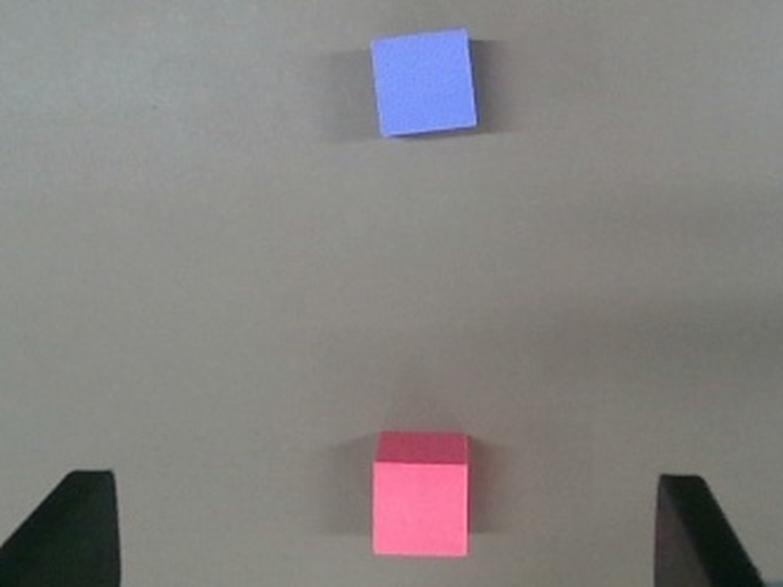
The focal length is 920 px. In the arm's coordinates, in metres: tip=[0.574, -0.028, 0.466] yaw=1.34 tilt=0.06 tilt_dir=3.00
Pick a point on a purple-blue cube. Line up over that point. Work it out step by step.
Purple-blue cube: at (423, 71)
Spot straight below the gripper: (434, 254)
Offset right in the image ≈ -0.005 m
Offset up in the image ≈ 0.120 m
Image right, in the arm's axes = (cos(yaw), sin(yaw)) = (cos(1.34), sin(1.34)) = (0.229, 0.973)
Image up, in the arm's axes = (-sin(yaw), cos(yaw)) = (-0.973, 0.229)
Move = offset right · image right + offset up · image up = -0.005 · (0.229, 0.973) + 0.120 · (-0.973, 0.229) = (-0.118, 0.023) m
New position = tip + move = (0.574, -0.028) + (-0.118, 0.023) = (0.456, -0.005) m
Length of the move = √((-0.118)² + 0.023²) = 0.120 m
Lined up already (within 0.02 m)? 0.120 ≥ 0.02, so no
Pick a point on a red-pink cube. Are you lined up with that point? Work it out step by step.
Red-pink cube: at (418, 465)
Spot straight below the gripper: (434, 254)
Offset right in the image ≈ -0.012 m
Offset up in the image ≈ -0.130 m
Image right, in the arm's axes = (cos(yaw), sin(yaw)) = (cos(1.34), sin(1.34)) = (0.229, 0.973)
Image up, in the arm's axes = (-sin(yaw), cos(yaw)) = (-0.973, 0.229)
Move = offset right · image right + offset up · image up = -0.012 · (0.229, 0.973) + (-0.130) · (-0.973, 0.229) = (0.124, -0.041) m
New position = tip + move = (0.574, -0.028) + (0.124, -0.041) = (0.698, -0.069) m
Length of the move = √(0.124² + (-0.041)²) = 0.131 m
Lined up (within 0.02 m)? 0.131 ≥ 0.02, so no
